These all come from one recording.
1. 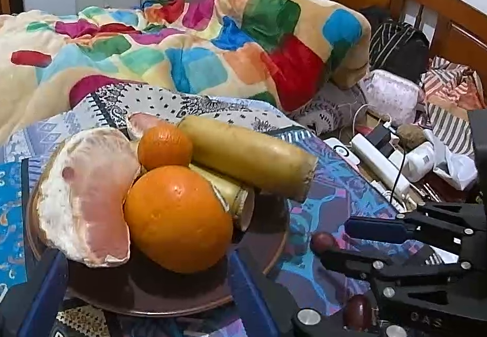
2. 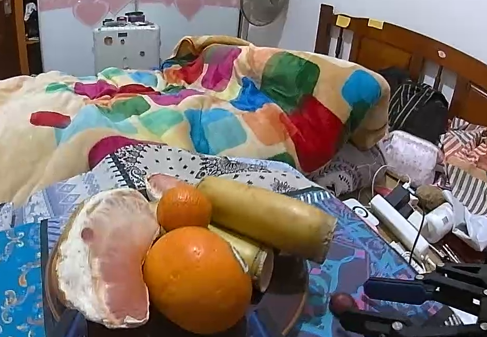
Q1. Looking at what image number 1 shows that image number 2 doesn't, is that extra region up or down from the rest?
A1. down

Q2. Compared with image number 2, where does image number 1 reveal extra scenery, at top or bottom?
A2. bottom

